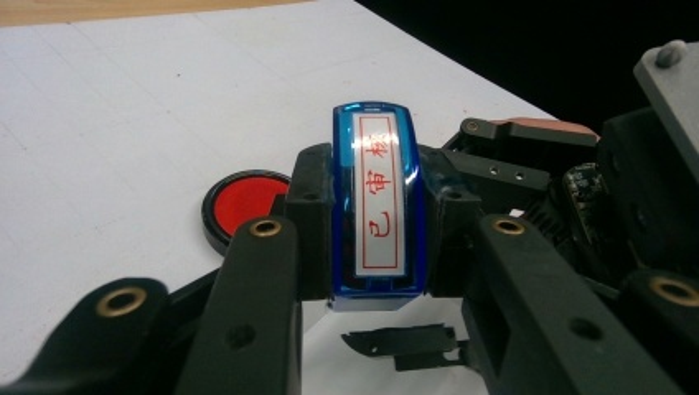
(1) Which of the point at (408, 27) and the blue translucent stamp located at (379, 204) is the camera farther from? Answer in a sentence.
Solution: Out of the point at (408, 27) and the blue translucent stamp located at (379, 204), the one further from the camera is the point at (408, 27).
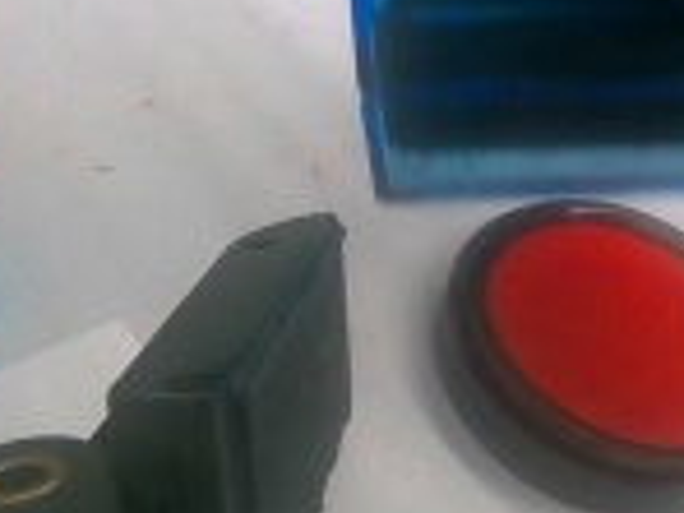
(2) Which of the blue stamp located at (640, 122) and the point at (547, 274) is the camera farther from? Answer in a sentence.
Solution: Out of the blue stamp located at (640, 122) and the point at (547, 274), the one further from the camera is the point at (547, 274).
